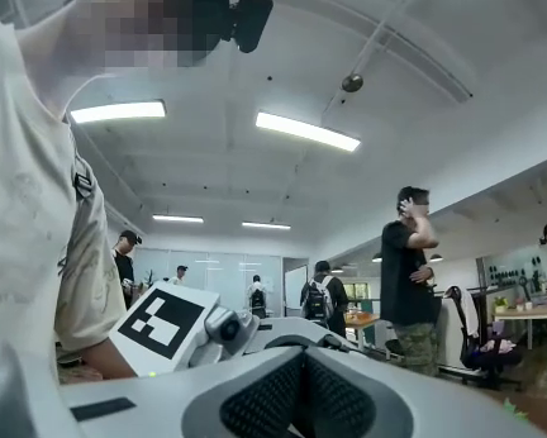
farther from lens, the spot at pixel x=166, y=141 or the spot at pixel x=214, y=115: The spot at pixel x=166, y=141
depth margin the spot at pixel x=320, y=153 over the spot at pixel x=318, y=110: 0.86 meters
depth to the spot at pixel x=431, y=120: 2.15 meters
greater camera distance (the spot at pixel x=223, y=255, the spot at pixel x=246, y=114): The spot at pixel x=223, y=255
